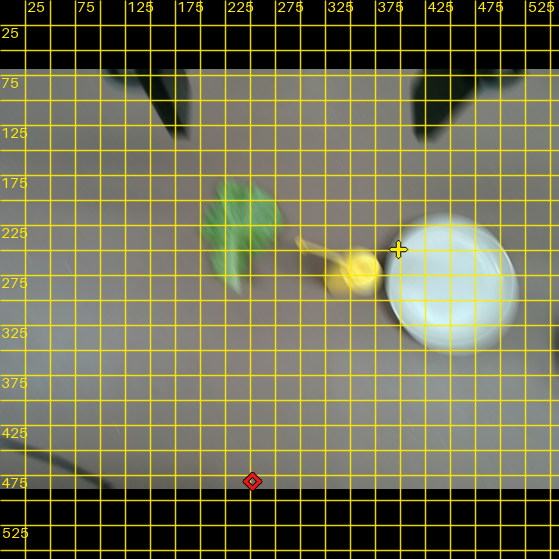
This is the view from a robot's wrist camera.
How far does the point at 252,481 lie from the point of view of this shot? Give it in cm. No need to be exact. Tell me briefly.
Looks like 56 centimeters.
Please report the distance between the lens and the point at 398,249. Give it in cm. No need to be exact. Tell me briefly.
Approximately 58 centimeters.
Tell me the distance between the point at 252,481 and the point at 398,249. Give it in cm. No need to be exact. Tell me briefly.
About 40 centimeters, straight-line.
